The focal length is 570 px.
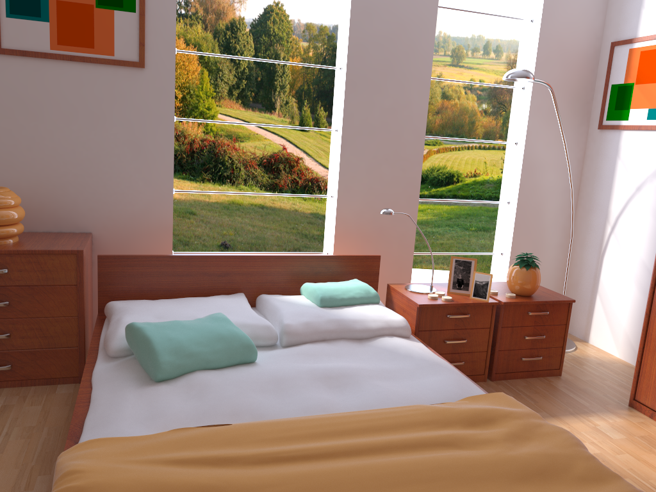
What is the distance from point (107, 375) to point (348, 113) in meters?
1.86

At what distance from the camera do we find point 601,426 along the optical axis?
2513mm

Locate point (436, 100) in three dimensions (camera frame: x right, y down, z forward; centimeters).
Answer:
(100, -134, 524)

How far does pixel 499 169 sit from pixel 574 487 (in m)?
4.21

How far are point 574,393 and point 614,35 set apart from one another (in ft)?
7.05

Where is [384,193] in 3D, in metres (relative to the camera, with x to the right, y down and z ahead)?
(0.32, -0.30, 3.28)

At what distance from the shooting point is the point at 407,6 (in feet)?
10.2

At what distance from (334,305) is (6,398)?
145 cm

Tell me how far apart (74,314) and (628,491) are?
2193 millimetres

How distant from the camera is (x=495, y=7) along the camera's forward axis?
16.7 feet

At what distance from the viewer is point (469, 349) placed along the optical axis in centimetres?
284

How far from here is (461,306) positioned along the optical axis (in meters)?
2.77

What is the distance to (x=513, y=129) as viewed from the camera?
3.61 metres

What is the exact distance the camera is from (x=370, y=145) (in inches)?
126

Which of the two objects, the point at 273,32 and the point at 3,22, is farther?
the point at 273,32

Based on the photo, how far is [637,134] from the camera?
3.26m

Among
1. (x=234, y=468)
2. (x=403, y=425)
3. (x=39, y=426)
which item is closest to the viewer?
(x=234, y=468)

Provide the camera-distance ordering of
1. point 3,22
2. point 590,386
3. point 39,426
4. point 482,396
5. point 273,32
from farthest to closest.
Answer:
point 273,32 → point 590,386 → point 3,22 → point 39,426 → point 482,396

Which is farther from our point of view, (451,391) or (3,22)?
(3,22)

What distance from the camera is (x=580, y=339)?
12.0 feet

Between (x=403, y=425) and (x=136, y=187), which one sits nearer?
(x=403, y=425)

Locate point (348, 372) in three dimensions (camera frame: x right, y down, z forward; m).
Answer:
(0.07, 0.47, 2.11)

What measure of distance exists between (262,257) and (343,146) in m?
0.79
